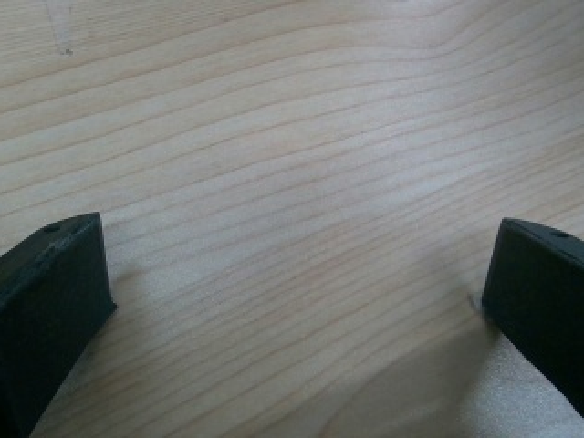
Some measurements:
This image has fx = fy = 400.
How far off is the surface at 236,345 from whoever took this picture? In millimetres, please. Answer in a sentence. The camera sees the surface at 236,345 at a depth of 95 mm.
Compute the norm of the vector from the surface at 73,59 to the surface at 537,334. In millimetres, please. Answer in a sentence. The surface at 73,59 and the surface at 537,334 sit about 151 mm from each other.
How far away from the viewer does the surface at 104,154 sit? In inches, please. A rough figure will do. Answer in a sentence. Seen from the camera, the surface at 104,154 lies at a depth of 4 in.
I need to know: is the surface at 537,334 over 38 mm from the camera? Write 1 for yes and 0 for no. 1
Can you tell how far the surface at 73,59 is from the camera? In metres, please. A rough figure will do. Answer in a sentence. The camera sees the surface at 73,59 at a depth of 0.13 m.
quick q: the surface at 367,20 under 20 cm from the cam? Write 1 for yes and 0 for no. 1
